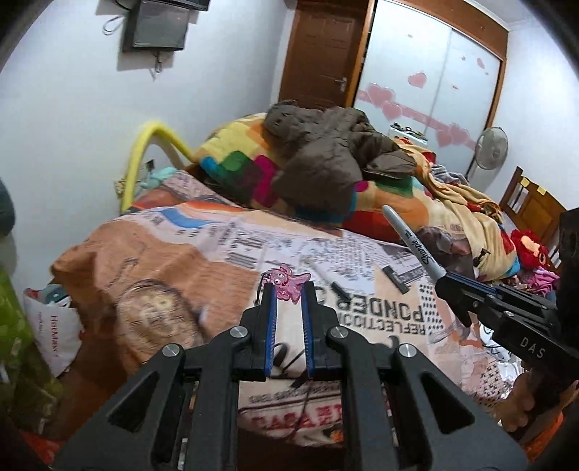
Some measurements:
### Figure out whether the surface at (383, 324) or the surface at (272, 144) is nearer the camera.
That's the surface at (383, 324).

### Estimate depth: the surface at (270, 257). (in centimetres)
Looks like 43.2 cm.

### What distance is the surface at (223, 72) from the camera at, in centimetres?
Maybe 138.4 cm.

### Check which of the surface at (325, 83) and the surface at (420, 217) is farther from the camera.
Looks like the surface at (325, 83).

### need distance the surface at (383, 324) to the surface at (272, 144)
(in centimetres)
Around 64.7 cm, point to point.

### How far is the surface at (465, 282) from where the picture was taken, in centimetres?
12.7 cm, roughly.

